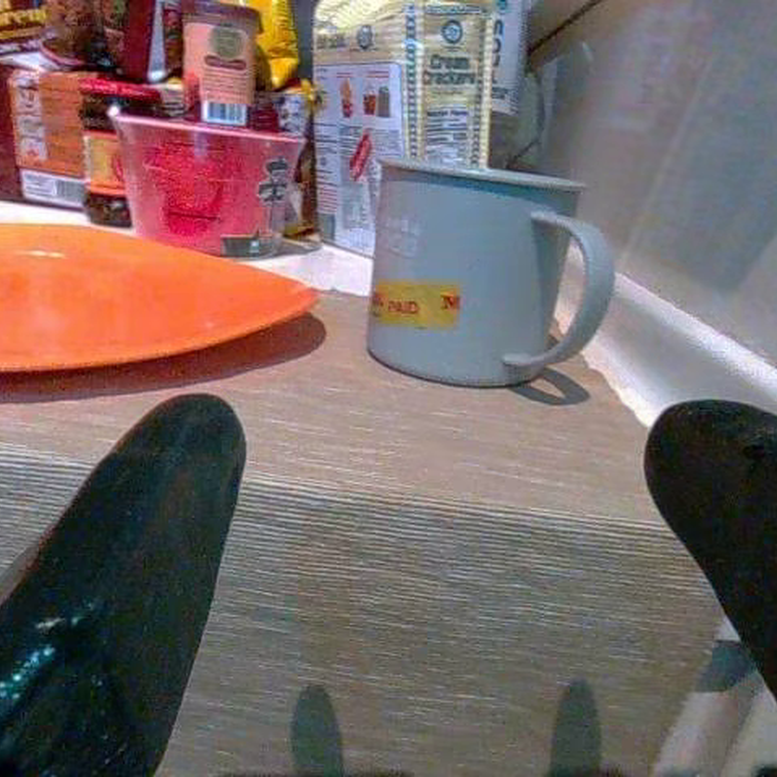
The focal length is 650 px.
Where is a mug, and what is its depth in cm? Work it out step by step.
Location: (471, 242)
Endpoints: (484, 386), (501, 170)
Apparent span = √((501 − 484)² + (386 − 170)²) = 217 px
Physical span ≈ 8.1 cm
Depth = focal length × physical span / apparent span = 650 × 8.1 / 217 = 24.3 cm
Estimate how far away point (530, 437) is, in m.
0.221
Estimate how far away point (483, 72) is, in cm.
46.2
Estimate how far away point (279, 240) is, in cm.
48.0
